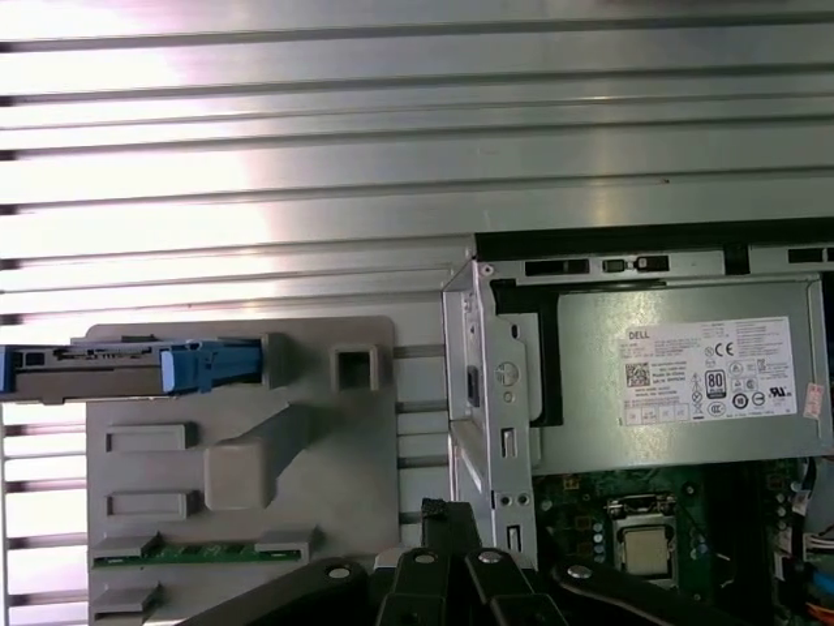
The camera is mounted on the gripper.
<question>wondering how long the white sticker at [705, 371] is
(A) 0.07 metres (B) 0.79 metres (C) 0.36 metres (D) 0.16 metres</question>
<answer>A</answer>
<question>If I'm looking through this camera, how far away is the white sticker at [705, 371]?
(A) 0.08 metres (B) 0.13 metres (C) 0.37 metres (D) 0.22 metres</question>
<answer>D</answer>
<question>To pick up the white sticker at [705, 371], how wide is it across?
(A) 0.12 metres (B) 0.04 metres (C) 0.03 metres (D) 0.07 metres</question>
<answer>B</answer>
